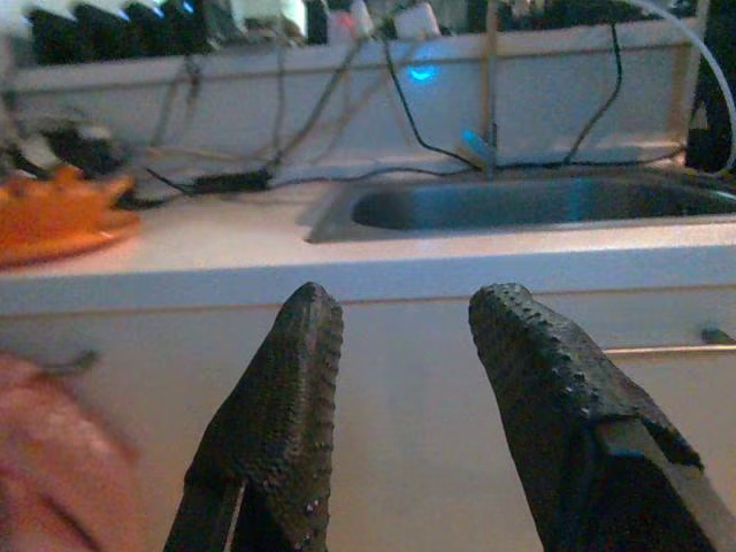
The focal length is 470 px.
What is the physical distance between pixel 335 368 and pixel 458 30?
854 mm

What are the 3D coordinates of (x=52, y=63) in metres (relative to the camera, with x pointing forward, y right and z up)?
(0.856, -0.594, 0.393)

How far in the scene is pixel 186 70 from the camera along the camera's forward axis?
0.812 m

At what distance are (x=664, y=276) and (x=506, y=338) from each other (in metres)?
0.357

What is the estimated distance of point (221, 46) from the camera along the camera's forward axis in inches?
30.93

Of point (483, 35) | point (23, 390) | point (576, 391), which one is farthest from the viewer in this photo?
point (483, 35)

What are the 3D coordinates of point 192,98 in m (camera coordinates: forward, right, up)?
(0.833, -0.324, 0.319)

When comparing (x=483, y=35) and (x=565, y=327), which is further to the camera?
(x=483, y=35)

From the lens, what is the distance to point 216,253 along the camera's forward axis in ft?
1.362

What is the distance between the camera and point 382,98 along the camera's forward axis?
0.824 metres

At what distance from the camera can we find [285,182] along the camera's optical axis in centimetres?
85.9

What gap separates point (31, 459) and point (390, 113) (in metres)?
0.709

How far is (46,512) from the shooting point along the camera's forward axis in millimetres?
381

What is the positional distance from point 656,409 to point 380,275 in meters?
0.325

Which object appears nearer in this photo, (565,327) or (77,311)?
(565,327)

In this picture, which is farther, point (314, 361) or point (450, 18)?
point (450, 18)

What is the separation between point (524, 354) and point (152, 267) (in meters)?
0.381

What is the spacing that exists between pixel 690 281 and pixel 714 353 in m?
0.070

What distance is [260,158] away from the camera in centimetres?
86.8

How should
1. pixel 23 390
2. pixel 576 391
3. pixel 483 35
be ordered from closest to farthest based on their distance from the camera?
pixel 576 391
pixel 23 390
pixel 483 35

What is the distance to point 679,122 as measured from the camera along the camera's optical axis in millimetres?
840

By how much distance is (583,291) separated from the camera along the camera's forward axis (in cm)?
38.2

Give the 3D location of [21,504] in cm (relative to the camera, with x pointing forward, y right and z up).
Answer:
(36.9, -27.9, -18.2)
